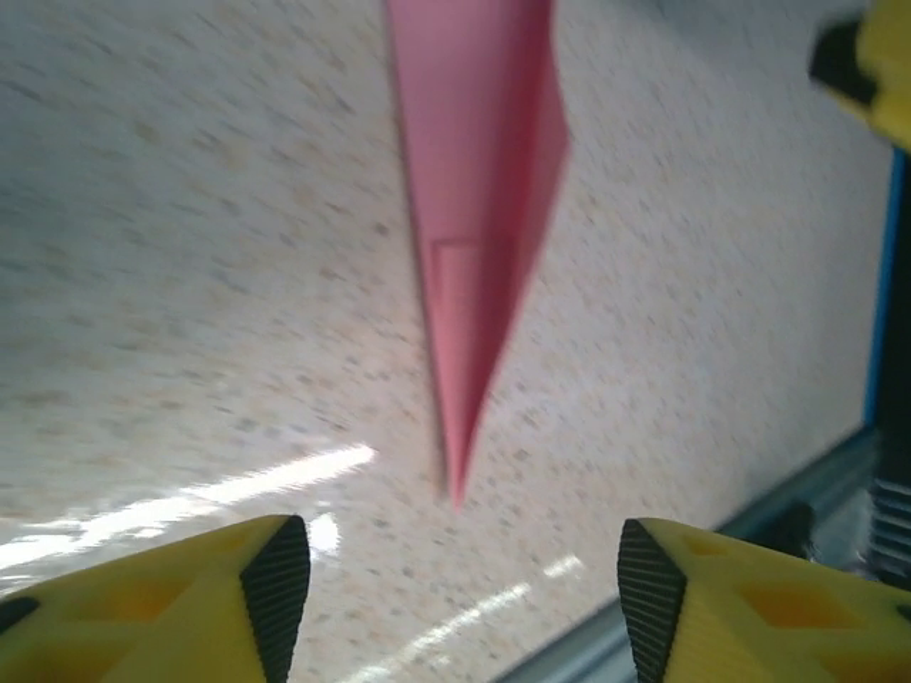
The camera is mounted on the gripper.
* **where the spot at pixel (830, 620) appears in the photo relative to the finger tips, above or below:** below
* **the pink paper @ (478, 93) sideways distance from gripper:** right: 0.004 m
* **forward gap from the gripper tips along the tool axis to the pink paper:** 0.141 m
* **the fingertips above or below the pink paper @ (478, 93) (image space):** below
